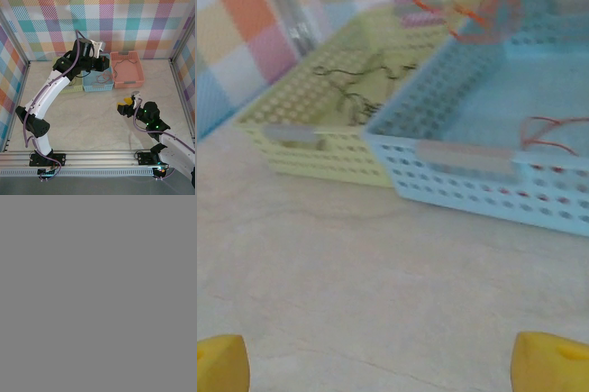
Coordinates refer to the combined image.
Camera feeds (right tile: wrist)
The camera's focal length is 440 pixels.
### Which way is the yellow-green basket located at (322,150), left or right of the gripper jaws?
left

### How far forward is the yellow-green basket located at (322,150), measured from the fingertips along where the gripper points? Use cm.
36.1

